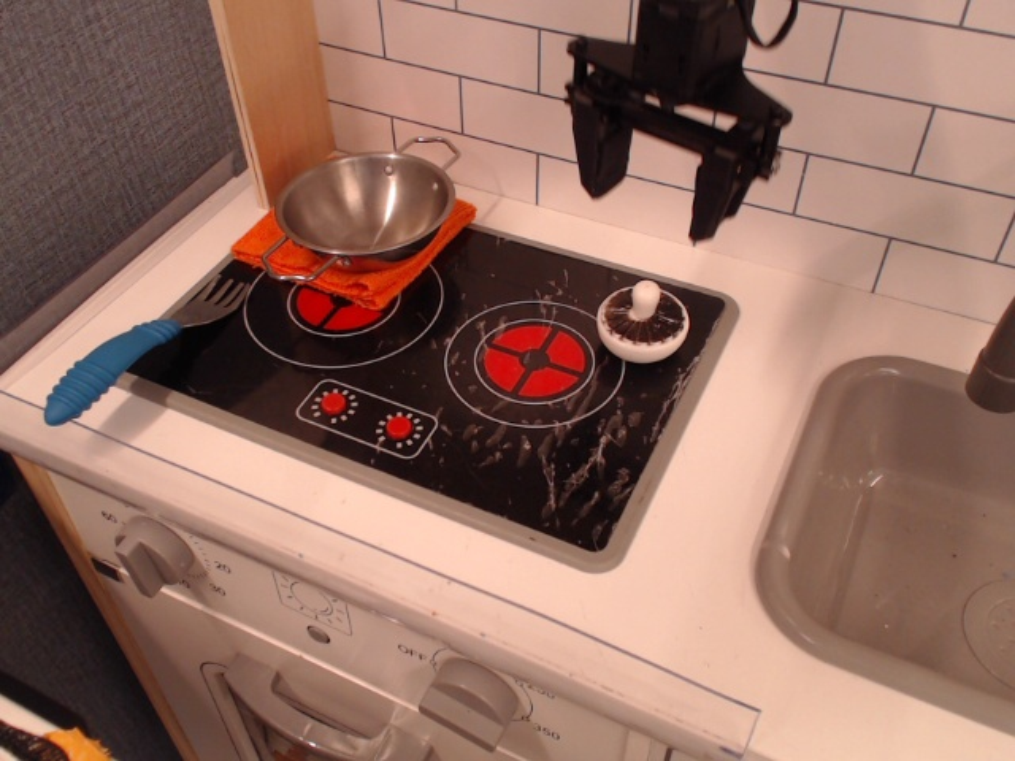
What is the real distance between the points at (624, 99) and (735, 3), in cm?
6.1
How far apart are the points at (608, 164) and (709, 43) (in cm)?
8.1
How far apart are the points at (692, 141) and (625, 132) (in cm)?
4.7
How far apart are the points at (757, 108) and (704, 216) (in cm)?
5.2
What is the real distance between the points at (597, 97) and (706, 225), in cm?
7.2
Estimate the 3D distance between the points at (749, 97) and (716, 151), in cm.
2.4
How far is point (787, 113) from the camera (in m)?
0.38
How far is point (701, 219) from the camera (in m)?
0.41
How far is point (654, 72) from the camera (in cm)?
38.5
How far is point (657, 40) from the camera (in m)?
0.38
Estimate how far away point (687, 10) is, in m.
0.36
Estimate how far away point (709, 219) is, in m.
0.41
